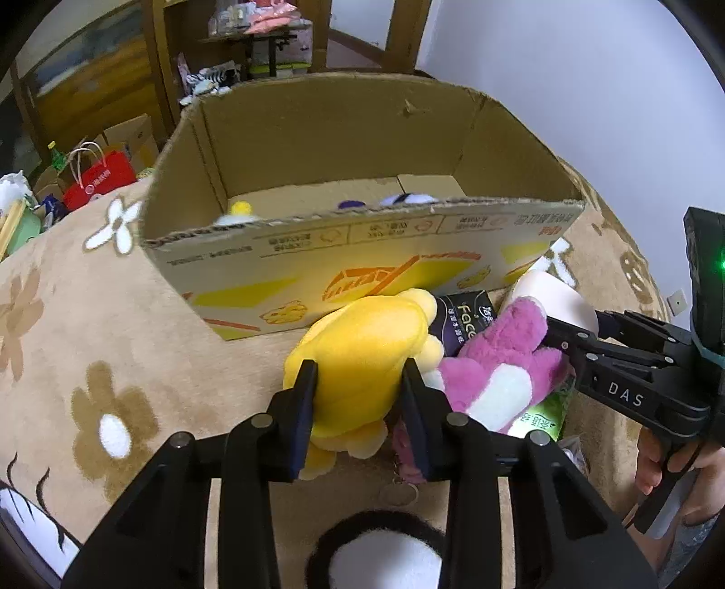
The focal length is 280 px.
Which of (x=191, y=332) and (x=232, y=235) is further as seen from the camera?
(x=191, y=332)

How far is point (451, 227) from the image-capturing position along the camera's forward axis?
0.386 feet

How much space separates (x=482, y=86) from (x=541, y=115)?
17.30 inches

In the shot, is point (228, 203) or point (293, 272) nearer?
point (293, 272)

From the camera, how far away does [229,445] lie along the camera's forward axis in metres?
0.061

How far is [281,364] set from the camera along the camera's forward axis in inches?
6.81

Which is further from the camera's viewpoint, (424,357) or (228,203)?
(228,203)

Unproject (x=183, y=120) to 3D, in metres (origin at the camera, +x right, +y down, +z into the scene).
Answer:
(-0.107, -0.107, 0.120)

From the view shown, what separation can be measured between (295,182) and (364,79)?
0.114m

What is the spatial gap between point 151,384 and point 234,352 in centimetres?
7.2

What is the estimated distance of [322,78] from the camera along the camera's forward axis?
0.155 metres

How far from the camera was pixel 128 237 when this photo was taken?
0.658 ft

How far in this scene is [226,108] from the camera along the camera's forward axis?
0.498 feet

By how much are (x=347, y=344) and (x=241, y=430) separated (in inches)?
2.14

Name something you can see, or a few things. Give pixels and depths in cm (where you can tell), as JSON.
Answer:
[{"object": "yellow plush", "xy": [362, 345], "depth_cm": 10.9}, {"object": "open cardboard box", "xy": [362, 239], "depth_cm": 11.1}, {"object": "pink plush", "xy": [498, 362], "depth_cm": 13.0}, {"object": "dark tissue pack", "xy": [467, 318], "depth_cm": 17.9}, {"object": "black-and-white plush", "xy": [381, 557]}]

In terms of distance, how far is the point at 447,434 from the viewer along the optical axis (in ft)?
0.234

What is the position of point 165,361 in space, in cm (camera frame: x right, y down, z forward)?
(-13.7, 4.7, 16.0)

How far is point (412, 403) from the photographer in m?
0.089
